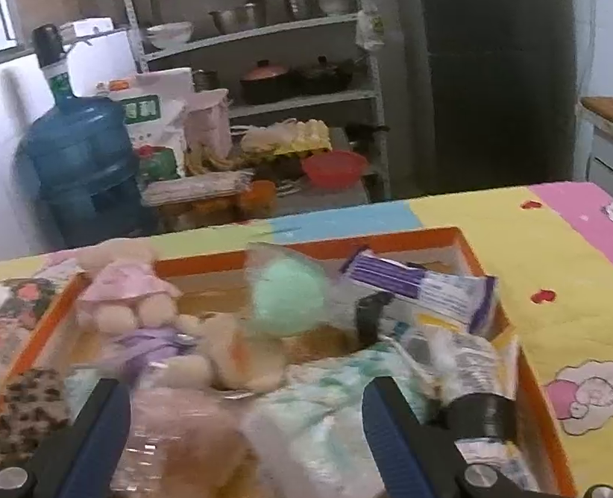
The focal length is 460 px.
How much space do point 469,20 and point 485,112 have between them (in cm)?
39.0

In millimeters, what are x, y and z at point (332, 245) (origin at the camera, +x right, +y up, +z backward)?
(19, 2, -320)

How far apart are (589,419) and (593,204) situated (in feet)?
0.86

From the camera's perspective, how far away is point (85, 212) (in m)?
1.01

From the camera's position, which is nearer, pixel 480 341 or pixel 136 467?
pixel 136 467

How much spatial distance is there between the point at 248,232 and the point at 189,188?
662 mm

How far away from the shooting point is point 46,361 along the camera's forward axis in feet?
0.90

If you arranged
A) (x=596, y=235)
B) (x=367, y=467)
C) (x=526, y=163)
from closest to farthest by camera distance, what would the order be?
(x=367, y=467)
(x=596, y=235)
(x=526, y=163)

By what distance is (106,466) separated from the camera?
0.09 m

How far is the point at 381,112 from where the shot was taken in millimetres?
1942

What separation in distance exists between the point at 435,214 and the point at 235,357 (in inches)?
9.99

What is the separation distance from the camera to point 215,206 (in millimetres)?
1027

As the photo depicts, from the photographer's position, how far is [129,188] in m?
1.04

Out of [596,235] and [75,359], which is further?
[596,235]

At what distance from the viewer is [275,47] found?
2048mm

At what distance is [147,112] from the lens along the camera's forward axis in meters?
1.28

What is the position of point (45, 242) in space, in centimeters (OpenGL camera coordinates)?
(-64.2, 2.0, -100.4)

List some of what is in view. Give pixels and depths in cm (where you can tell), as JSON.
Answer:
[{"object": "leopard-print cloth", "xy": [24, 420], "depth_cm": 17.2}, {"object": "clear bag", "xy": [177, 450]}, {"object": "green ball", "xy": [288, 301], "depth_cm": 22.8}]
